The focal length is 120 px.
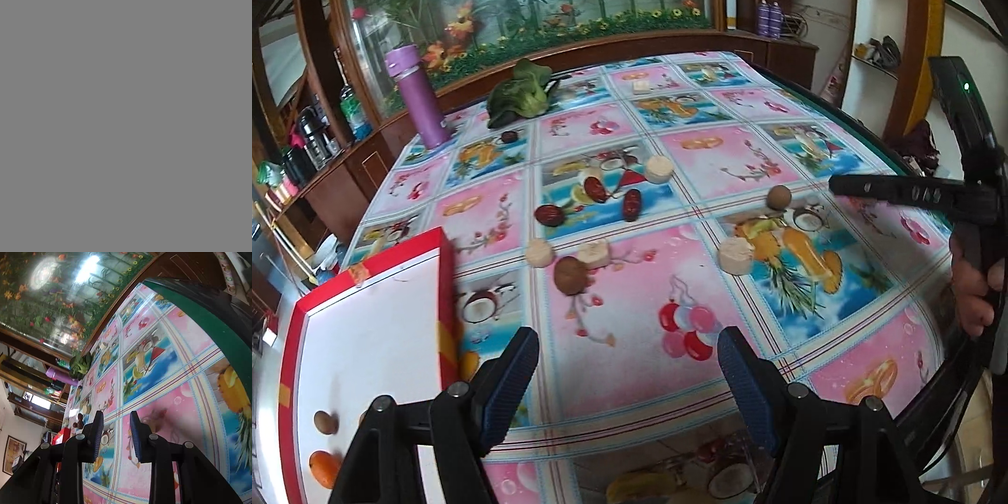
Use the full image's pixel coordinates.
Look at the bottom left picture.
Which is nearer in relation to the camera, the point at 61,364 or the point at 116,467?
the point at 116,467

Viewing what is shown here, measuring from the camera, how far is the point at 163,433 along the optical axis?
120 millimetres

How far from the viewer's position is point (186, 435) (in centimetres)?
9.7

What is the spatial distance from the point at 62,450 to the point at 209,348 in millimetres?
169

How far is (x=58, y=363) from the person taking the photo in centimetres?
158.7

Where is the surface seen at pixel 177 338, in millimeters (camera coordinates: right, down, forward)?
(78, -61, 163)

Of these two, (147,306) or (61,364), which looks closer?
(147,306)

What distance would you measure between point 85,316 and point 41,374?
1.714m

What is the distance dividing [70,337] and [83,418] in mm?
1392

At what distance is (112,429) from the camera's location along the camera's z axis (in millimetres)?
205

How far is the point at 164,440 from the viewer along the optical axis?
7.1 cm

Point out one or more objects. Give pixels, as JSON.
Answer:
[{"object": "table", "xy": [234, 353]}]

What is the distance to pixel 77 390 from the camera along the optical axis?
0.621 meters

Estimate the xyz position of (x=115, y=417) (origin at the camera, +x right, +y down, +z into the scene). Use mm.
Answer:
(-19, 74, 213)

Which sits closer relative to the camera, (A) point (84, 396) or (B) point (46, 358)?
(A) point (84, 396)

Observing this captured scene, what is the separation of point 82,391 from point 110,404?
317 millimetres

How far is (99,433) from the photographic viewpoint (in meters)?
0.086

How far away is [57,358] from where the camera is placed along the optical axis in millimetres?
1562
